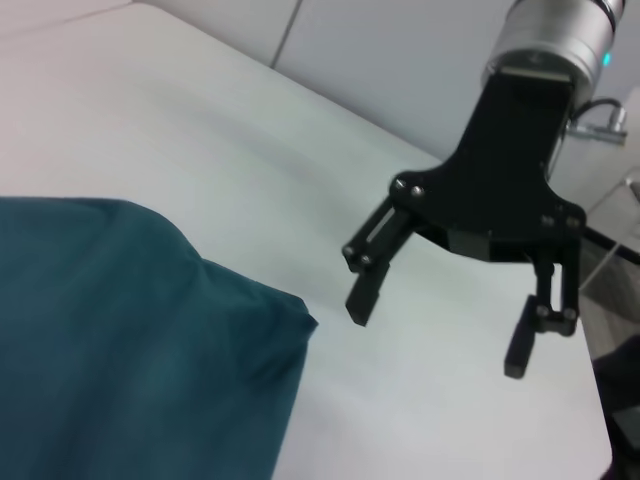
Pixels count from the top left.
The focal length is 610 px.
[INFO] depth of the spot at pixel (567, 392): 46.8 centimetres.
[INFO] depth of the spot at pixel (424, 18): 66.0 centimetres.
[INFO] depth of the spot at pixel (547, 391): 45.7 centimetres.
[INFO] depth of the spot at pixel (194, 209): 44.9 centimetres.
